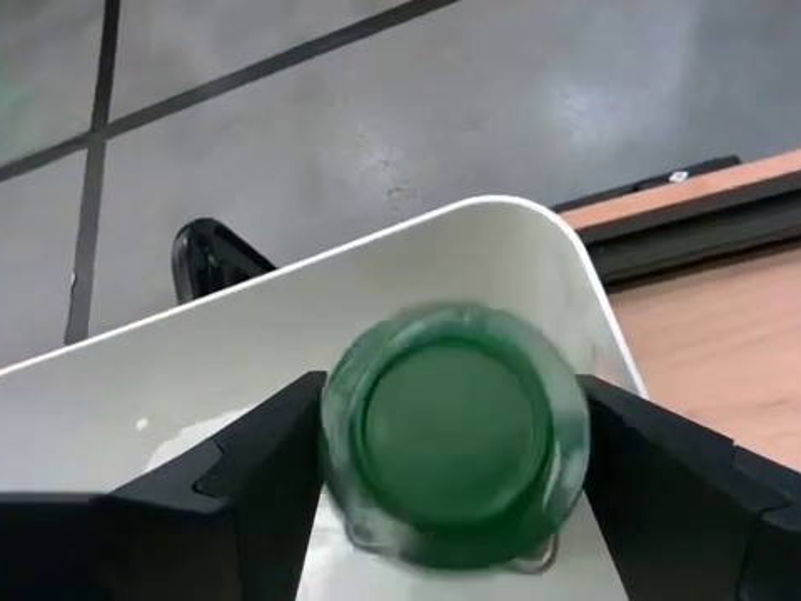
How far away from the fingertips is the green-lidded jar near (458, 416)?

About 24 millimeters

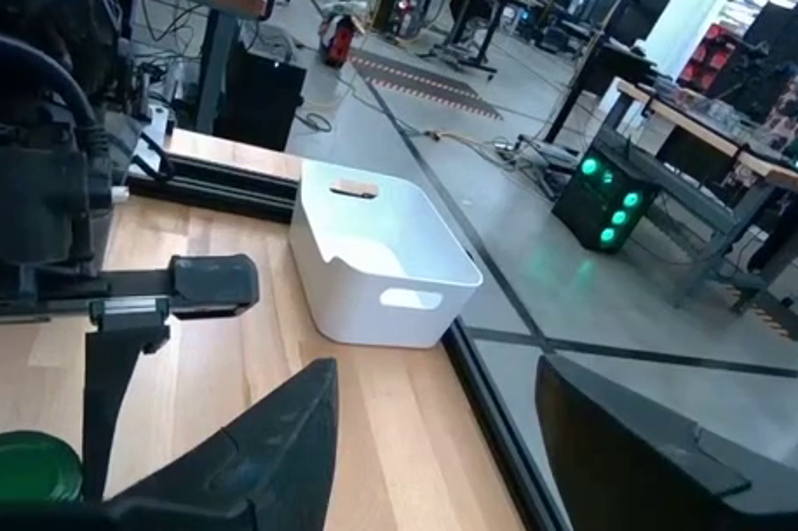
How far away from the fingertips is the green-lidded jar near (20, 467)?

About 173 millimeters

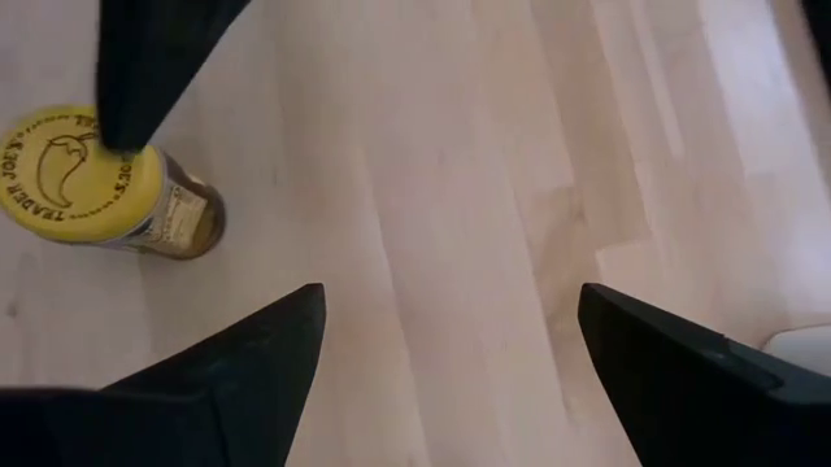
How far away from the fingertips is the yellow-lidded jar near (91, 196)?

About 128 millimeters

